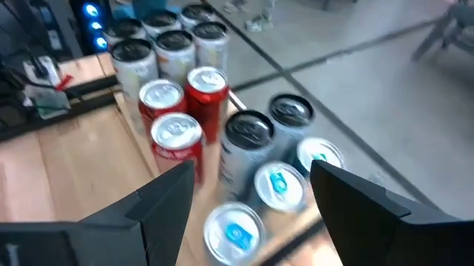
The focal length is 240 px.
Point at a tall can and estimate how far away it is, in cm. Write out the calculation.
Pixel: (209, 32)
Edges: (196, 47), (227, 47)
Apparent span = 227 − 196 = 31 px
True span ≈ 4.8 cm
Depth = focal length × true span / apparent span = 240 × 4.8 / 31 = 37.2 cm
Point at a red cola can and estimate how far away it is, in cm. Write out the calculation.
Pixel: (176, 130)
Edges: (152, 150), (202, 149)
Apparent span = √((202 − 152)² + (150 − 149)²) = 50 px
True span ≈ 5.7 cm
Depth = focal length × true span / apparent span = 240 × 5.7 / 50 = 27.4 cm
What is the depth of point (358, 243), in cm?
7.4
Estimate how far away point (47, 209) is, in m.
0.37
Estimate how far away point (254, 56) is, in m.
2.14
